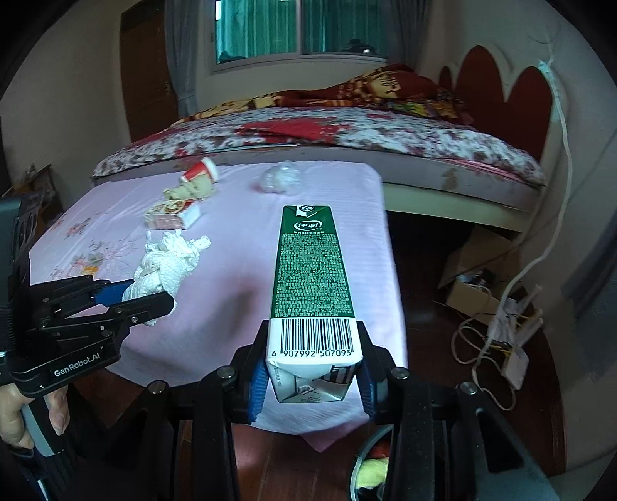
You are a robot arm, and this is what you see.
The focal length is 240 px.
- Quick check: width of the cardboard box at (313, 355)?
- Just about 3.5 cm.
